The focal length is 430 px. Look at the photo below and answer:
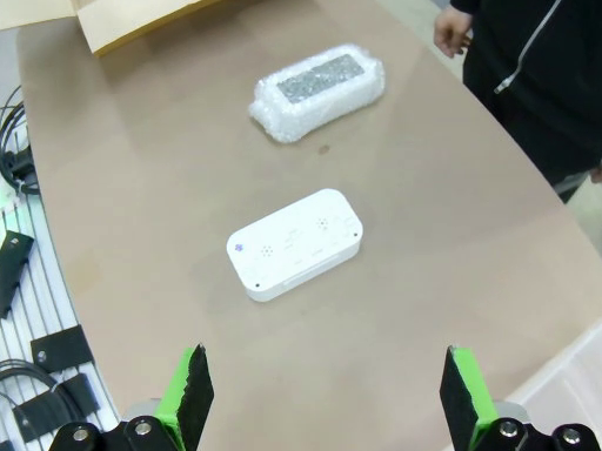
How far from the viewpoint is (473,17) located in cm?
68.2

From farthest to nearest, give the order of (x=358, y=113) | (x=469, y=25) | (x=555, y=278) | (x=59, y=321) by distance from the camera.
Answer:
1. (x=469, y=25)
2. (x=59, y=321)
3. (x=358, y=113)
4. (x=555, y=278)

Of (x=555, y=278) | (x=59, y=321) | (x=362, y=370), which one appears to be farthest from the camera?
(x=59, y=321)

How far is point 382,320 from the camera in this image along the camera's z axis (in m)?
0.445

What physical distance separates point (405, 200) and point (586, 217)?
1.421 meters

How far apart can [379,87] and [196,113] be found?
0.245m

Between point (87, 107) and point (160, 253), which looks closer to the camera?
point (160, 253)

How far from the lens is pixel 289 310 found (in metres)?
0.451

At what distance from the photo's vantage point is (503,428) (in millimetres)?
85

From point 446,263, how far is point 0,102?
2286 millimetres

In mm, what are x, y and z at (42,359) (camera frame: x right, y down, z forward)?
(-394, 203, 546)

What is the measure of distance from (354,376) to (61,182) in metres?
0.449

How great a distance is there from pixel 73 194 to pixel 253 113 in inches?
10.28

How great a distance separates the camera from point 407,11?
1.818 meters

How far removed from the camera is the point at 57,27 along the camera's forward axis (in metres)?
0.653

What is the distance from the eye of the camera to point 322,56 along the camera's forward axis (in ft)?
1.729

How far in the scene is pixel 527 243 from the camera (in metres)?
0.477

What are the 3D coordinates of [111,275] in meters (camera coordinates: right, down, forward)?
(-0.223, 0.058, 0.468)

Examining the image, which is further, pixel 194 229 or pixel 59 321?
pixel 59 321

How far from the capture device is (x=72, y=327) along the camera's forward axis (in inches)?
23.00

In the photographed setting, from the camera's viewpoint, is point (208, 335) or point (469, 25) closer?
point (208, 335)

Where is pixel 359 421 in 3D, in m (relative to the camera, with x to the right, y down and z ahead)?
(0.060, 0.200, 0.403)

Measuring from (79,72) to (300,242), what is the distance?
0.479 metres
